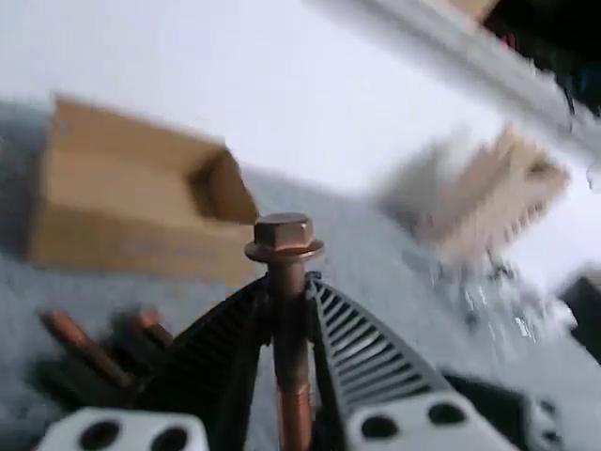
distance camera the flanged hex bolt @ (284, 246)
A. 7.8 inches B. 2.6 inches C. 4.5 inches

C

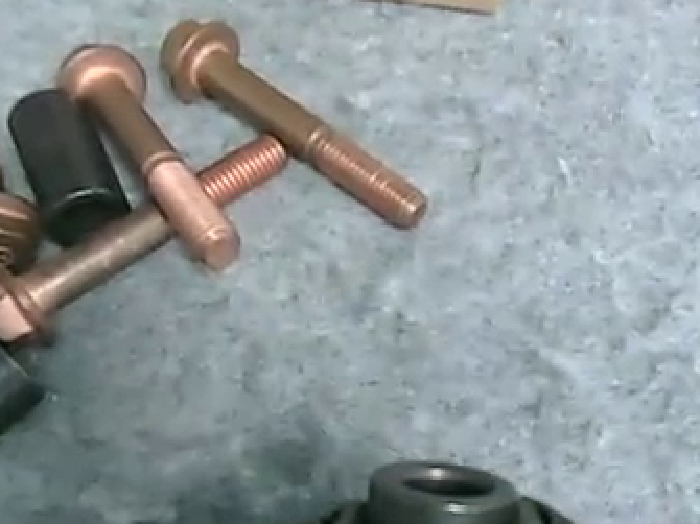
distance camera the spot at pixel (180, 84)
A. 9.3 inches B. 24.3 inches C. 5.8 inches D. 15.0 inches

A

